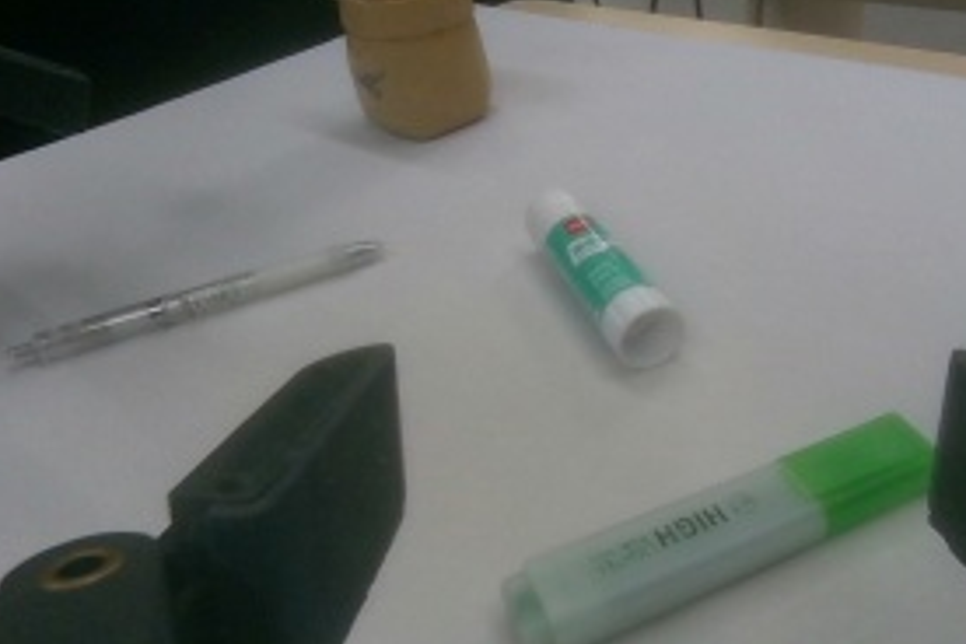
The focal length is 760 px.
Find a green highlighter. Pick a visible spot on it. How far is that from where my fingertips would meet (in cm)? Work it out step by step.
Where the fingertips would meet: pixel (657, 383), depth ≈ 11.2 cm
Green highlighter: pixel (722, 533), depth ≈ 19.0 cm
Ahead = object depth − fingertip depth = 19.0 − 11.2 = 7.8 cm
Right of the fingertips ≈ 2.2 cm
Down from the fingertips ≈ 4.2 cm
Total distance = √(ahead² + right² + down²) = √(7.8² + 2.2² + 4.2²) = 9.1 cm
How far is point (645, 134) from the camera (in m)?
0.41
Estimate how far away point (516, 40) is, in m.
0.56
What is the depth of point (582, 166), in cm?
39.1
